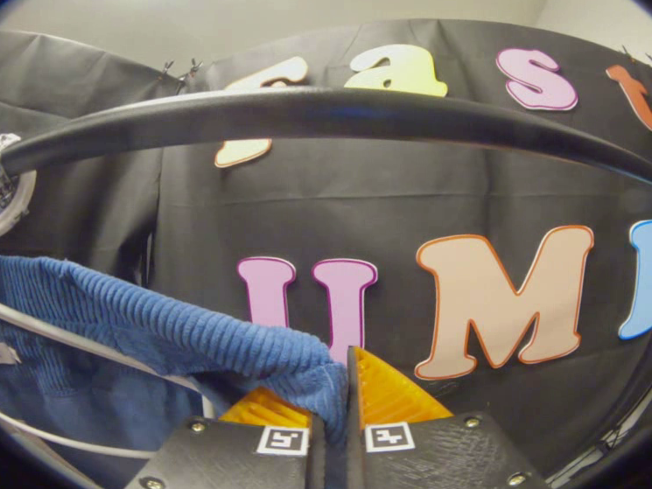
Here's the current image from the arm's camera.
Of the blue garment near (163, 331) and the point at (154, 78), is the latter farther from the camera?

yes

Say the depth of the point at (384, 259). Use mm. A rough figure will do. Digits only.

473

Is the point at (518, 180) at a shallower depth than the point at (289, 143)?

yes

